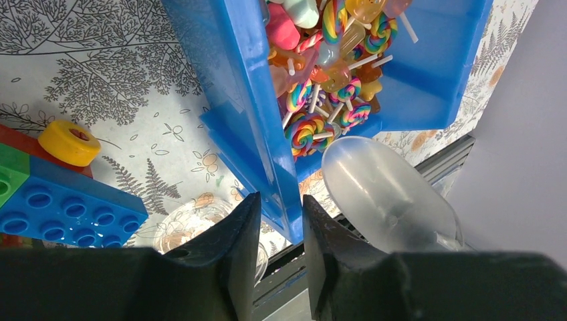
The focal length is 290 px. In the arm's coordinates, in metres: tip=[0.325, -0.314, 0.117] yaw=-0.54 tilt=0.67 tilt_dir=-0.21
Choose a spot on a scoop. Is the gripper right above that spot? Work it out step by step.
Scoop: pixel (386, 200)
Where the gripper would land: (280, 199)
Offset right in the image ≈ 0.078 m
Offset up in the image ≈ -0.034 m
Image right, in the arm's axes = (cos(yaw), sin(yaw)) = (cos(-0.54), sin(-0.54)) = (0.858, -0.514)
Image up, in the arm's axes = (-sin(yaw), cos(yaw)) = (0.514, 0.858)
Move = offset right × image right + offset up × image up = 0.078 × (0.858, -0.514) + (-0.034) × (0.514, 0.858) = (0.049, -0.069) m
New position = tip + move = (0.325, -0.314) + (0.049, -0.069) = (0.374, -0.383) m
Length of the move = √(0.049² + (-0.069)²) = 0.085 m
Lined up (within 0.02 m)? 0.085 ≥ 0.02, so no
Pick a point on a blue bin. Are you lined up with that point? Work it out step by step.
Blue bin: pixel (217, 25)
Where the gripper would land: (280, 199)
Offset right in the image ≈ -0.024 m
Offset up in the image ≈ 0.088 m
Image right, in the arm's axes = (cos(yaw), sin(yaw)) = (cos(-0.54), sin(-0.54)) = (0.858, -0.514)
Image up, in the arm's axes = (-sin(yaw), cos(yaw)) = (0.514, 0.858)
Move = offset right × image right + offset up × image up = -0.024 × (0.858, -0.514) + 0.088 × (0.514, 0.858) = (0.025, 0.088) m
New position = tip + move = (0.325, -0.314) + (0.025, 0.088) = (0.350, -0.226) m
Length of the move = √(0.025² + 0.088²) = 0.091 m
Lined up (within 0.02 m)? 0.091 ≥ 0.02, so no
